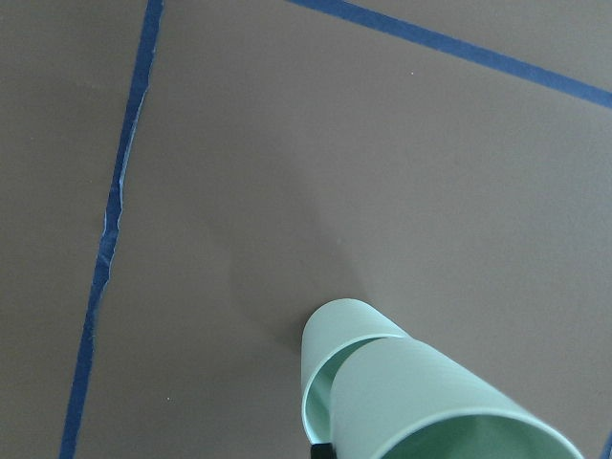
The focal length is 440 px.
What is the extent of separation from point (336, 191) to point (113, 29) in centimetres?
15.8

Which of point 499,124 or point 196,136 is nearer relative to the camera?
point 196,136

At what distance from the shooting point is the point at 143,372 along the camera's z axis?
0.29m

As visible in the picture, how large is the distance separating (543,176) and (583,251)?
0.06 metres

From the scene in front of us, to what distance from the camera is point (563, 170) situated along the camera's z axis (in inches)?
11.71

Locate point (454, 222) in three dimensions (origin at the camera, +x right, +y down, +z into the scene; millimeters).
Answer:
(98, -7, 295)

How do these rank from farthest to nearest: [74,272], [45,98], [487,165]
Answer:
[487,165], [74,272], [45,98]

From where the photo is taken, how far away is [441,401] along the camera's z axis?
0.15 meters

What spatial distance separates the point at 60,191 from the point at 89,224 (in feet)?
0.08

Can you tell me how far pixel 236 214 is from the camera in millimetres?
276

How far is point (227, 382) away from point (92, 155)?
165 millimetres

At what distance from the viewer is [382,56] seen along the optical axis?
26.9 cm

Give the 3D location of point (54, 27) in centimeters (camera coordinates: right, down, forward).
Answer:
(-13.9, -11.3, 24.4)

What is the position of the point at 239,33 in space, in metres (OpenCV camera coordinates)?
(-0.039, -0.114, 0.256)

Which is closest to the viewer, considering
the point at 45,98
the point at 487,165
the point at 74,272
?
the point at 45,98

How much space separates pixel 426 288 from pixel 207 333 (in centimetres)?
14.9

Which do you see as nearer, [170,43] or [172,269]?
[170,43]

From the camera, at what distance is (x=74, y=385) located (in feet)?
0.93

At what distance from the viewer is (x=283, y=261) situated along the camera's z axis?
285 millimetres

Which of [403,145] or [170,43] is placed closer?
[170,43]

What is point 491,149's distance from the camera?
0.29m

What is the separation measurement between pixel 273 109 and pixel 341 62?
5.0 cm

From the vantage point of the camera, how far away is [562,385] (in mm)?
329
